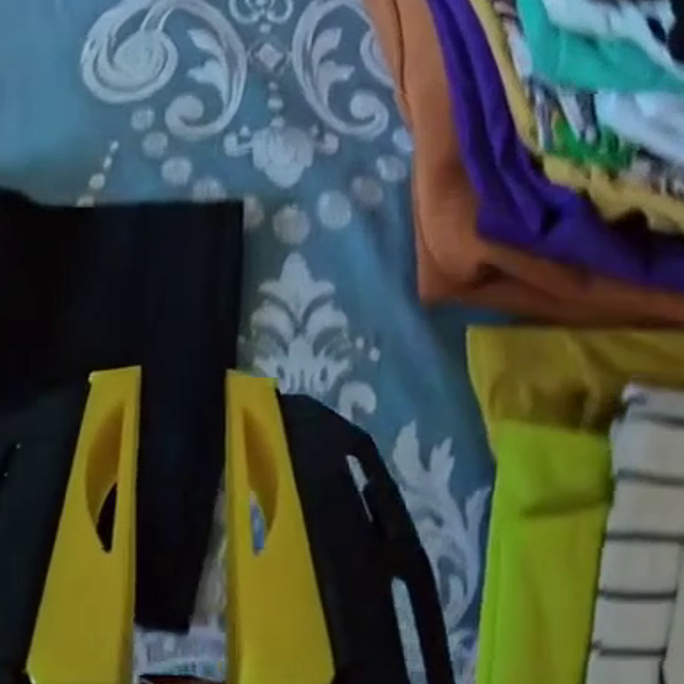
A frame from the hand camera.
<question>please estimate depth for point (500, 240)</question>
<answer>From the viewpoint of this photo, point (500, 240) is 23.3 cm away.</answer>
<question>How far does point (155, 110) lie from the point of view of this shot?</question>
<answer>From the lens, point (155, 110) is about 31.0 cm away.</answer>
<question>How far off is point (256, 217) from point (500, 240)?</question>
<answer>The vector from point (500, 240) to point (256, 217) has a length of 14.5 cm.</answer>
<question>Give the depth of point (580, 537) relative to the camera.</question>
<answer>The z-distance from the camera to point (580, 537) is 21.5 cm.</answer>
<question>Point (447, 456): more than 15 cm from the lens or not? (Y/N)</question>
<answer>Y.</answer>
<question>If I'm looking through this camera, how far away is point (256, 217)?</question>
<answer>Point (256, 217) lies at roughly 30.0 cm from the camera.</answer>
